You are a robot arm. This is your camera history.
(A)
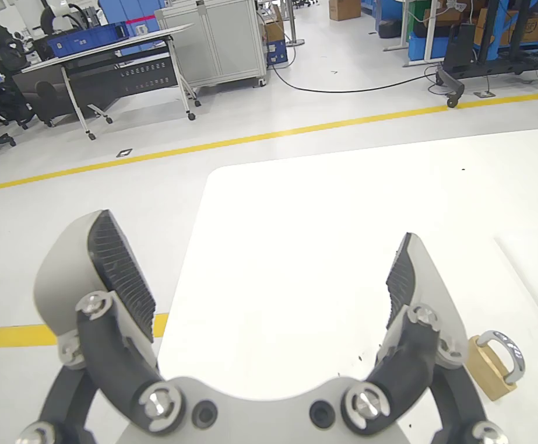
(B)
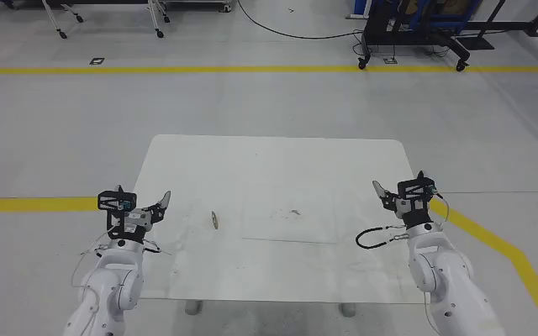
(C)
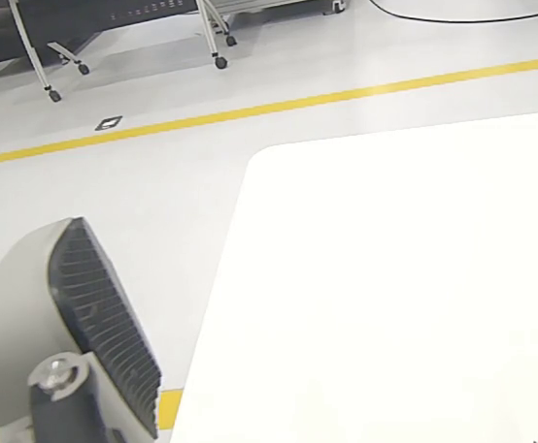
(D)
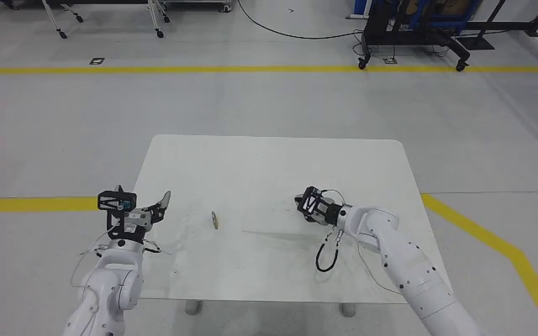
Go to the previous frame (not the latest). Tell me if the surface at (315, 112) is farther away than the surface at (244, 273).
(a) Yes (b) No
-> a
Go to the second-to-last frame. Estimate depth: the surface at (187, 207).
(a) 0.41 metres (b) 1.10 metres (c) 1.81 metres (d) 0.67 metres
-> c
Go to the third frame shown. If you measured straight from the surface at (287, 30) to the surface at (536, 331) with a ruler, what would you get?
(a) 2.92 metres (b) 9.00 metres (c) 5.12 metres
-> a
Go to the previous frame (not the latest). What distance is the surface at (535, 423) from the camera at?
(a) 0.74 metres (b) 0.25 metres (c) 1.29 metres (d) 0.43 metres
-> b
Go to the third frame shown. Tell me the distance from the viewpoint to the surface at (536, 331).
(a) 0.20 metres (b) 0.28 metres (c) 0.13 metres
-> b
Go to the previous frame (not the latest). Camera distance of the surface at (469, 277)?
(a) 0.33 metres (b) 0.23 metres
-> a
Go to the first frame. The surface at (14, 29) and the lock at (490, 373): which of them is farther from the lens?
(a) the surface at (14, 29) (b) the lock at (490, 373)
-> a
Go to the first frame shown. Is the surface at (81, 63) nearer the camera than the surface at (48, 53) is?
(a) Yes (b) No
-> a
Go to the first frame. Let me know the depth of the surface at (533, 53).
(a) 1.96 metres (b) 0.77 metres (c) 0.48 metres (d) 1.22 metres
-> a
